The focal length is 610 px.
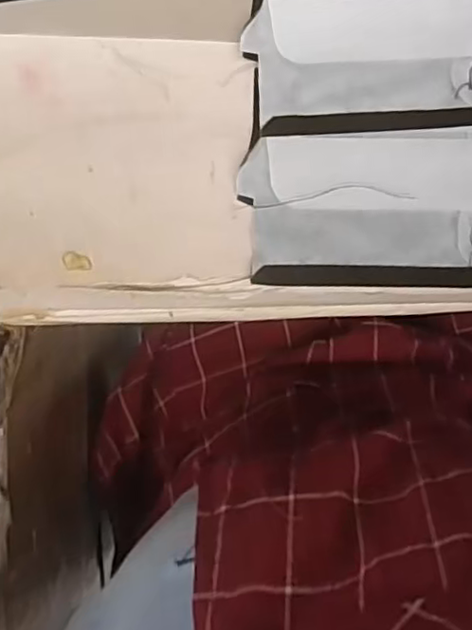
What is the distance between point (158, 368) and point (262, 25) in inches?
13.00

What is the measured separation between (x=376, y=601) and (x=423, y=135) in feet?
0.65

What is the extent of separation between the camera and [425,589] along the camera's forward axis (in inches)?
10.31

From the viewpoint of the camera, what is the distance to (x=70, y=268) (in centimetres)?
31.2

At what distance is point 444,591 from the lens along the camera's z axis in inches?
10.13

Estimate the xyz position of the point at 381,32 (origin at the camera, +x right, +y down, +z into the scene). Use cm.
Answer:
(7.4, -14.3, 28.0)

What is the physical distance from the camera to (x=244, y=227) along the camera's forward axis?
0.30m

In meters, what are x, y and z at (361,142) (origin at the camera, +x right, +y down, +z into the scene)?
(0.063, -0.087, 0.289)

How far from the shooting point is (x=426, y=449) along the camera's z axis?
33.8 centimetres

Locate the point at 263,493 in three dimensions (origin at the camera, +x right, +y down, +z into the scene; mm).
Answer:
(16, 77, 319)

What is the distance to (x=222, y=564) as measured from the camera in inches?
11.79

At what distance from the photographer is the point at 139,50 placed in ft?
0.97

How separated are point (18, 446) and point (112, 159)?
197 mm

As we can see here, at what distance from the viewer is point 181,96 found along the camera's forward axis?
29.9 cm

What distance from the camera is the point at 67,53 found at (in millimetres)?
299
